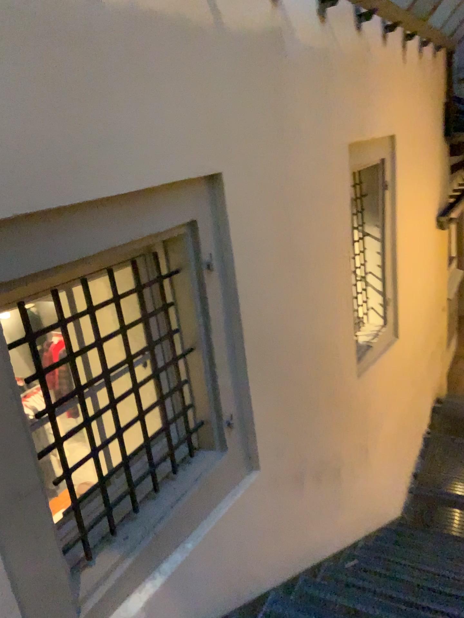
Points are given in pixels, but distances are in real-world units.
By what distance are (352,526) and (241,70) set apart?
3.09m

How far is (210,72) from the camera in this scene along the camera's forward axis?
189cm

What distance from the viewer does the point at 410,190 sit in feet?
15.1

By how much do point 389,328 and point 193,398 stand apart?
9.18 feet

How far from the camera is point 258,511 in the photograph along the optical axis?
240 cm

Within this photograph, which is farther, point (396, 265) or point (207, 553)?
point (396, 265)

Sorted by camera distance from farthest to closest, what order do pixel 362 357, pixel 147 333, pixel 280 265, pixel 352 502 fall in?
pixel 362 357 → pixel 352 502 → pixel 280 265 → pixel 147 333

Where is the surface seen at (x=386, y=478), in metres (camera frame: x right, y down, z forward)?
(1.37, 1.55, 4.53)

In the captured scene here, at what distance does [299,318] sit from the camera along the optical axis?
2.72 metres

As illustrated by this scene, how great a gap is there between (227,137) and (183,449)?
4.17 ft

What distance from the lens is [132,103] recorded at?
1527mm

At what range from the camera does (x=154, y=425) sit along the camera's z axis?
212cm

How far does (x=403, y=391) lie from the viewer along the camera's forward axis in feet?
16.2

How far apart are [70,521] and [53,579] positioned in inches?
12.2

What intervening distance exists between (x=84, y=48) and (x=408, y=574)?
9.45 ft

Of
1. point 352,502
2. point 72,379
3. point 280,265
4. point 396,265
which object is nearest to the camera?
point 72,379

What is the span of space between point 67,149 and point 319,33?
1967mm

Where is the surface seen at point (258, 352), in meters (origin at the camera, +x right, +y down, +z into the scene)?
(0.13, 0.23, 2.34)

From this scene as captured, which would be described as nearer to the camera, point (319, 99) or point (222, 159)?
point (222, 159)

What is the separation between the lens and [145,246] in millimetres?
1859

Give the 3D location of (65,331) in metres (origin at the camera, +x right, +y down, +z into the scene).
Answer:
(-0.51, 0.09, 1.60)

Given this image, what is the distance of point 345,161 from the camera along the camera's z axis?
10.7ft
